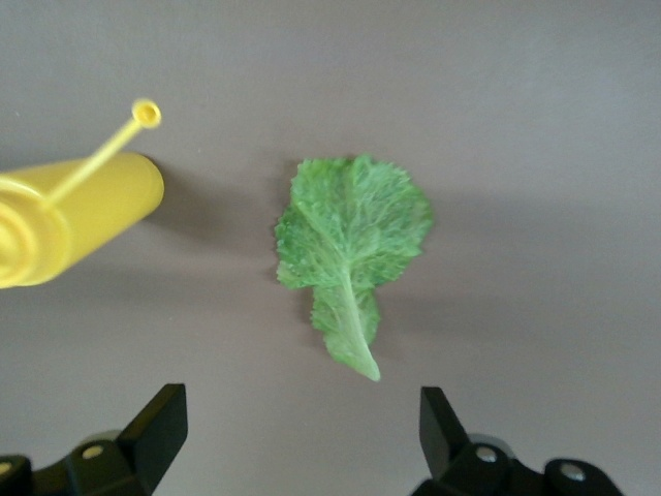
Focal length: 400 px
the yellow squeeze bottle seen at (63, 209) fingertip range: 13 cm
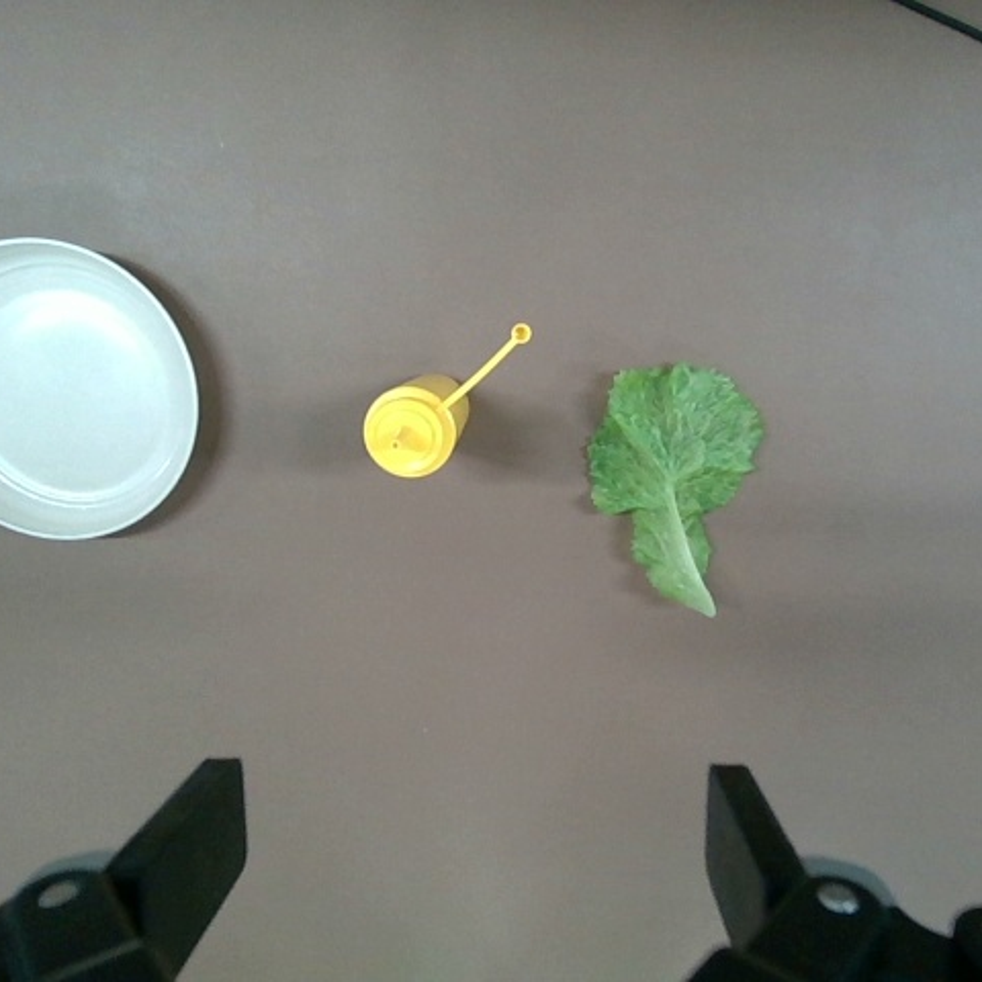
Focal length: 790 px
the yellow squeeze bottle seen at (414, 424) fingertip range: 26 cm
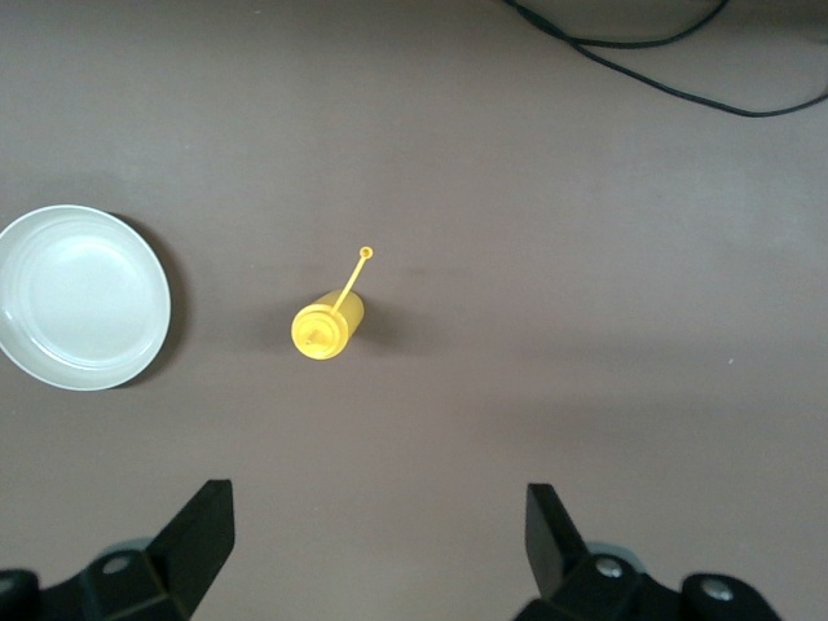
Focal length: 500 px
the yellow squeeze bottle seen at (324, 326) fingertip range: 26 cm
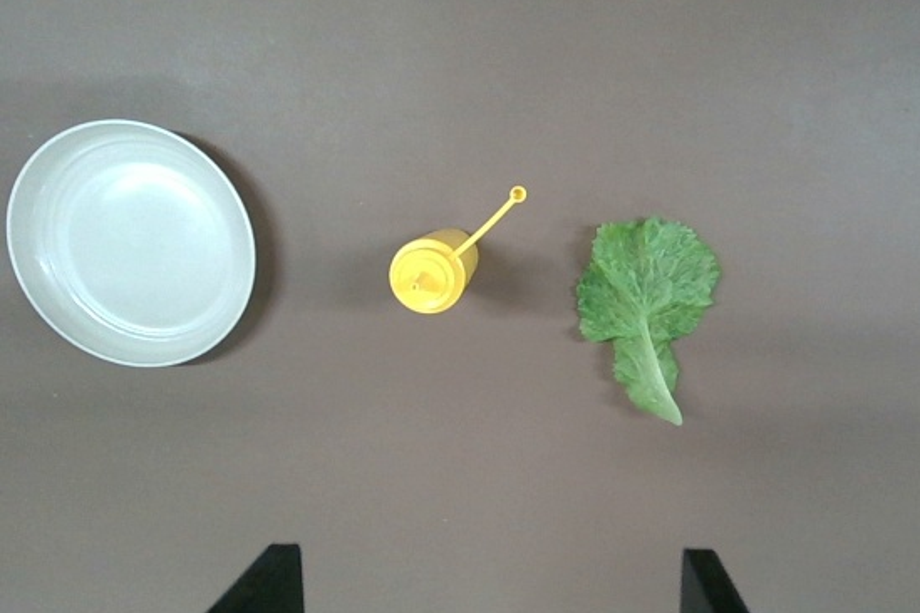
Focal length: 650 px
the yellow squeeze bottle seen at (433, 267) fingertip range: 26 cm
